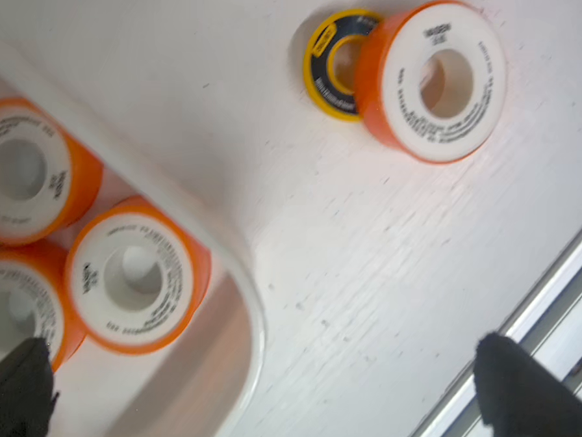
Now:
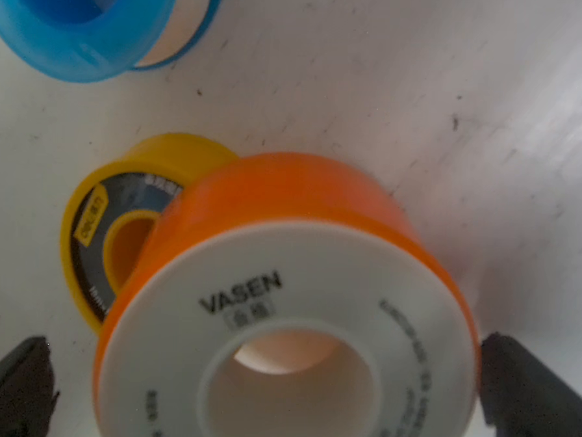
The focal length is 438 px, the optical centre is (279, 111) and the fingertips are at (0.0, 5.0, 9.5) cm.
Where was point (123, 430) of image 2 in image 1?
[387, 89]
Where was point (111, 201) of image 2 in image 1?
[338, 31]
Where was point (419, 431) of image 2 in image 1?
[488, 106]
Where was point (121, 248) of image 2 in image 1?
[340, 53]
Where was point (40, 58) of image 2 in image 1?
out of view
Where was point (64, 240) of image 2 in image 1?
[308, 52]
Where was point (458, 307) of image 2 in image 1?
[501, 51]
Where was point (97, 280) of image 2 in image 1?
[321, 75]
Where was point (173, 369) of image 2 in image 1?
[412, 59]
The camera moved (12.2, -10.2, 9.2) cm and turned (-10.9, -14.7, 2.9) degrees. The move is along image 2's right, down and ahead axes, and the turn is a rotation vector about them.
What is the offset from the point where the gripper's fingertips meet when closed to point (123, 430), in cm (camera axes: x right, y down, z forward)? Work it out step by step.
Same point in image 1: (387, 89)
Lens distortion: small
Corrected for the turn = (387, 89) rotated by (10.9, 14.7, -2.9) degrees = (520, -13)
Disparity in y = -13 − 430 = -443 px
Pixels from centre = -13 − 111 = -124 px
Depth = (focal length × move down − pixels from centre × move ahead) / disparity = (438 × (-10.2) − (-124) × 9.2) / (-443) = (-4467.6 − (-1140.8)) / (-443) = -3326.8 / (-443) = 7.5 cm
Right of the camera ≈ -2.7 cm
Down from the camera ≈ 5.1 cm
From the fingertips = (right, down, depth) − fingertips = (-2.7, 5.1, 7.5) − (0.0, 5.0, 9.5) = (-2.7, 0.1, -2.0) cm
Would the fingertips close on that exact spot? maybe
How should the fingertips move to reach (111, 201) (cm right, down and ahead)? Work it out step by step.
Same point in image 1: (338, 31)
Lens distortion: small
Corrected for the turn = (338, 31) rotated by (10.9, 14.7, -2.9) degrees = (460, -76)
Disparity in x = 460 − 111 = 349 px
Pixels from centre = 460 − 279 = 181 px
Depth = (focal length × move right − pixels from centre × move ahead) / disparity = (438 × 12.2 − 181 × 9.2) / 349 = (5343.6 − 1665.2) / 349 = 3678.4 / 349 = 10.5 cm
Right of the camera ≈ -4.0 cm
Down from the camera ≈ 2.0 cm
From the fingertips = (right, down, depth) − fingertips = (-4.0, 2.0, 10.5) − (0.0, 5.0, 9.5) = (-4.0, -3.0, 1.0) cm
Would the fingertips close on that exact spot? no
